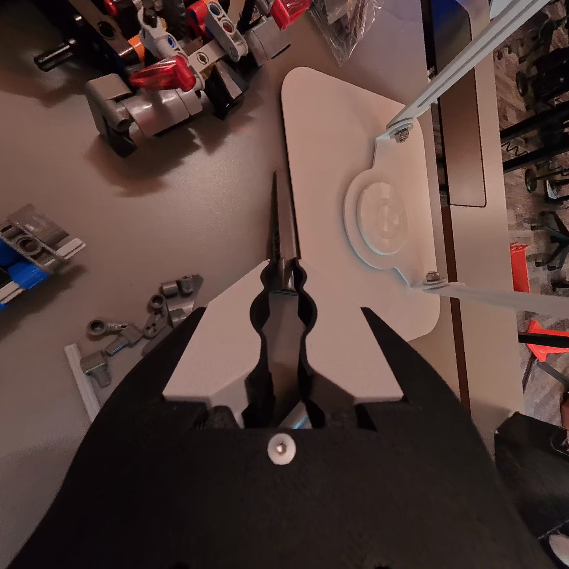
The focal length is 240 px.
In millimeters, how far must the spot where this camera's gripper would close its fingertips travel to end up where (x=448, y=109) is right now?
300

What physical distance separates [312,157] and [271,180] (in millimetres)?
40

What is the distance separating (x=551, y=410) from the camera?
8.266 feet

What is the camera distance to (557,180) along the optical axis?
277.3 cm

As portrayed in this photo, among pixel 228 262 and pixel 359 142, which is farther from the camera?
pixel 359 142

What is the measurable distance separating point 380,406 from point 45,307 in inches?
5.53

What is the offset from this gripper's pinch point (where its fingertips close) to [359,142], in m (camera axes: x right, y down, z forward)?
(0.063, -0.105, 0.050)

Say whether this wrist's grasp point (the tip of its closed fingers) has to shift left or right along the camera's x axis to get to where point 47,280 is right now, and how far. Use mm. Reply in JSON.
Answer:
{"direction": "left", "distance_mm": 107}

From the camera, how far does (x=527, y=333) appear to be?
142.1 centimetres

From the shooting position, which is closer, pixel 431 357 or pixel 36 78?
pixel 36 78

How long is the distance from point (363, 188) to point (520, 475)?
393mm

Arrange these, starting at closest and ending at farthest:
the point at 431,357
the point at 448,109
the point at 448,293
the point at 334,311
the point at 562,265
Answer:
the point at 334,311
the point at 448,293
the point at 431,357
the point at 448,109
the point at 562,265

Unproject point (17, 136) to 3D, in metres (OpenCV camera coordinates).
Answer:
(-0.116, -0.064, 0.104)

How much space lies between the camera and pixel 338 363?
0.072 m

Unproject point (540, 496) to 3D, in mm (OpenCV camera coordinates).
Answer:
(294, 243, 274)

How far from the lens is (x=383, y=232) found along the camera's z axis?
0.201 m

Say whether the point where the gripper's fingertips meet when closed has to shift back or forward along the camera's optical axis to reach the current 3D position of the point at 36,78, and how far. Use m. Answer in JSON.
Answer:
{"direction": "back", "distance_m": 0.045}

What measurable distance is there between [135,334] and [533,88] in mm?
4308

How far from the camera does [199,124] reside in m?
0.142

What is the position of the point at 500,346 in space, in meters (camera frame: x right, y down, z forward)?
(0.297, 0.086, 0.329)

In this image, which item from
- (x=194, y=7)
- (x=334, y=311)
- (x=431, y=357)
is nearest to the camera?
(x=334, y=311)

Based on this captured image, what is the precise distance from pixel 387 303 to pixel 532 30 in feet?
14.512

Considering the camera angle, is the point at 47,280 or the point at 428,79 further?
the point at 428,79

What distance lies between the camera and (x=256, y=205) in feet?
0.520

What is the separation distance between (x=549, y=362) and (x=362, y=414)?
3.734m

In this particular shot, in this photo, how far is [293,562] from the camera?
0.036 meters

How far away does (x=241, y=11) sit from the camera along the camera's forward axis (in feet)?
0.516
